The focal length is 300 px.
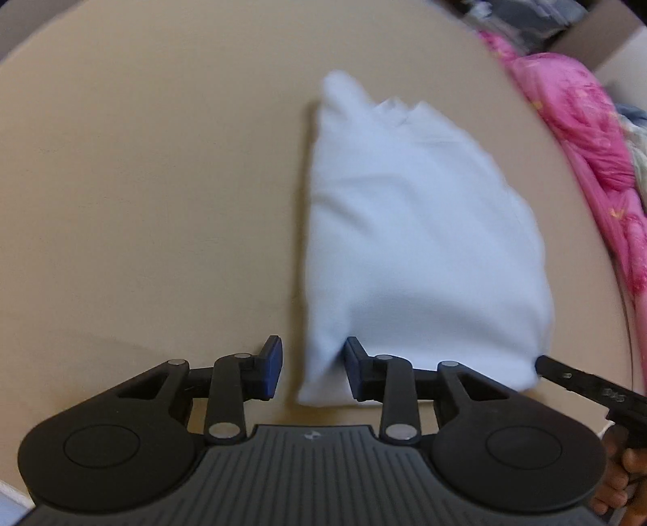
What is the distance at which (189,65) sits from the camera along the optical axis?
240 millimetres

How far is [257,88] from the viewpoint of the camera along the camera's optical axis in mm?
261

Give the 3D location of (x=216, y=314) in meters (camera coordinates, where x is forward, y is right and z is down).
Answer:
(0.181, -0.065, 0.027)

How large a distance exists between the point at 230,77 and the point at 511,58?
4.567 ft

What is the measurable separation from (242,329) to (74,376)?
0.120 metres

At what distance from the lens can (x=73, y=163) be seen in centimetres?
16.6

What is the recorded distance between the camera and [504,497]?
0.036 m

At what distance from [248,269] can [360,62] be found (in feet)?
1.154

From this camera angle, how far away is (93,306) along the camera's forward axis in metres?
0.150

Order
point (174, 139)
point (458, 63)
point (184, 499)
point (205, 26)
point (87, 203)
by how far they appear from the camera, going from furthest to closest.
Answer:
point (458, 63) → point (205, 26) → point (174, 139) → point (87, 203) → point (184, 499)

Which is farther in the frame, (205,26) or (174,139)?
(205,26)

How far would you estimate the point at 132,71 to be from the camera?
212 mm

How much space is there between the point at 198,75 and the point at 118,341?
25.6 cm

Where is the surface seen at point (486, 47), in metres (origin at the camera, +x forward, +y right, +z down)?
(0.862, 0.699, -0.939)

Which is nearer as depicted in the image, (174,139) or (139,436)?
(139,436)

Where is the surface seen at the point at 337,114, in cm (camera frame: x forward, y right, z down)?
(21.6, 1.3, -12.3)

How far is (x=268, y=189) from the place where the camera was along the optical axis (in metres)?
0.225

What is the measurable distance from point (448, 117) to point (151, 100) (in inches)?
16.03

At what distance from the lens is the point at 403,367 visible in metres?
0.099

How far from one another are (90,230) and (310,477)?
0.668ft

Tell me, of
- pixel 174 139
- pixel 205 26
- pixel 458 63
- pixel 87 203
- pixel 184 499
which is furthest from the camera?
pixel 458 63

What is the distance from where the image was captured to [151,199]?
0.610 ft

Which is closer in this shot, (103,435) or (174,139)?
(103,435)
